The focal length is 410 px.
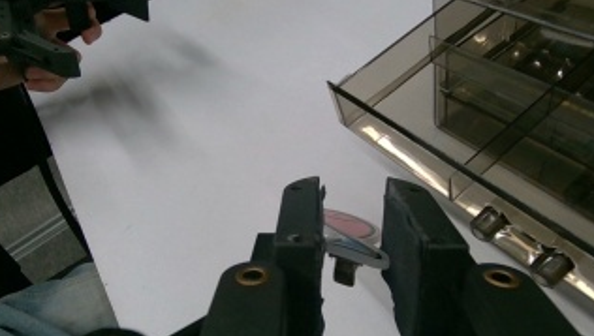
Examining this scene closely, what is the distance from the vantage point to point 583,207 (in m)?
0.222

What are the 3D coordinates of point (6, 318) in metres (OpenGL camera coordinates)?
(-0.279, -0.145, -0.394)

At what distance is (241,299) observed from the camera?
0.063 meters

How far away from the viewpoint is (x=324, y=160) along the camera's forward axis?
30.5cm

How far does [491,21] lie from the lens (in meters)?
0.203

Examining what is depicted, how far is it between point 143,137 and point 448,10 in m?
0.286

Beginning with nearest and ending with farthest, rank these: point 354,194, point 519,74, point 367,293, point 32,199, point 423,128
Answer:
point 519,74, point 367,293, point 354,194, point 423,128, point 32,199

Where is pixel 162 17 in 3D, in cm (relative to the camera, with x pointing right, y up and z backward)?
(-17.6, 19.7, -54.8)

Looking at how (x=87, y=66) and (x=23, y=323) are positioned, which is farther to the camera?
(x=87, y=66)

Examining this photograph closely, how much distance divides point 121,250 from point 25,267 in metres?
1.324

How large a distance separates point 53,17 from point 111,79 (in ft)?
0.293

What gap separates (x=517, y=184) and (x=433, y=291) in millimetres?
208

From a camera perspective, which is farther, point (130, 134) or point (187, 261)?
point (130, 134)

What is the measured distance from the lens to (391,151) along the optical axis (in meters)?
0.190

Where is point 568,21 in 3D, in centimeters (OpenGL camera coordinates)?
(11.8, 6.4, -17.4)

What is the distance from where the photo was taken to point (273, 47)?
42.7 cm

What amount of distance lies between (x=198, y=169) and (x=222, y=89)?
10.3 cm

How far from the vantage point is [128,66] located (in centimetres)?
48.5

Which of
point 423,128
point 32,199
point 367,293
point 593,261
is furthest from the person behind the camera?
point 32,199

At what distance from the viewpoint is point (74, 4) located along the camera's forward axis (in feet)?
1.240

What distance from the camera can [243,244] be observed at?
0.903 ft

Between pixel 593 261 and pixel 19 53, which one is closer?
pixel 593 261

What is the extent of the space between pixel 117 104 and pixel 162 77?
54mm
